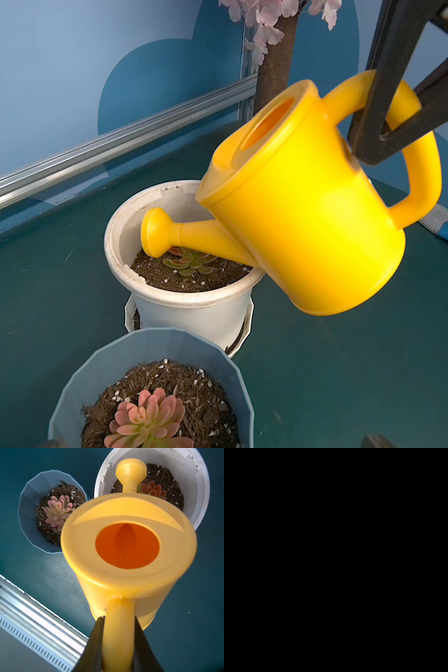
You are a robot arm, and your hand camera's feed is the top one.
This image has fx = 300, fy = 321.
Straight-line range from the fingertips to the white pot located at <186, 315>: 7 inches.
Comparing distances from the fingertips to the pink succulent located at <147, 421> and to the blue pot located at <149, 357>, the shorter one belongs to the pink succulent.
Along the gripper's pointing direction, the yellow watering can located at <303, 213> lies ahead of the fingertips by 4 inches.
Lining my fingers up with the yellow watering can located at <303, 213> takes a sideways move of 2 inches right.
